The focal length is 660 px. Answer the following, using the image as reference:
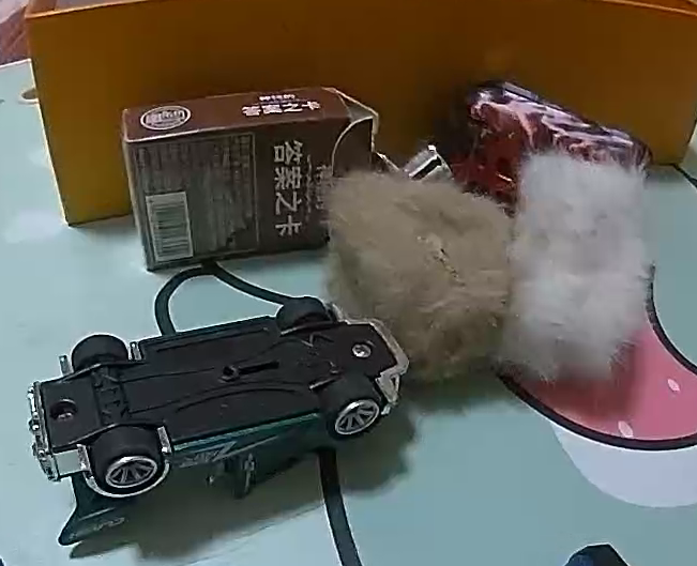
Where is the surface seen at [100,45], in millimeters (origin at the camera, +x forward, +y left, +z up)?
(159, 64, 65)

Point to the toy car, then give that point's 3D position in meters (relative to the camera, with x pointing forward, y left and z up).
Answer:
[214, 402], at (0.113, 0.024, -0.021)

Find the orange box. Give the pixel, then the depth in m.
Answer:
[369, 49], 0.188 m

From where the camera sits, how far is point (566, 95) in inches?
8.71

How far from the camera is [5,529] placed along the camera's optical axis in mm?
113

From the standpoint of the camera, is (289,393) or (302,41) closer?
(289,393)

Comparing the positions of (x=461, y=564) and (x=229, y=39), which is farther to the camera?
(x=229, y=39)

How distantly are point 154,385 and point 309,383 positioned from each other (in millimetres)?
28

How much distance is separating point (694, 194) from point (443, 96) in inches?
4.58

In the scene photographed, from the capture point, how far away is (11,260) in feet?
0.58

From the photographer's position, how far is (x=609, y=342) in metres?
0.14

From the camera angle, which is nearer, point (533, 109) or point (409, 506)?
point (409, 506)

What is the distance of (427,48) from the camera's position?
0.634 feet

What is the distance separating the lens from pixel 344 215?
0.491 ft

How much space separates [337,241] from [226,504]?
0.06m

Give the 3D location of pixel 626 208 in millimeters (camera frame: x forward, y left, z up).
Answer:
(147, -66, 19)

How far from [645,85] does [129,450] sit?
0.732 feet

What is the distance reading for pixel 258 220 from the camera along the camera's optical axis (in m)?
0.17

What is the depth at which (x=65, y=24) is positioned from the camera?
0.15 meters
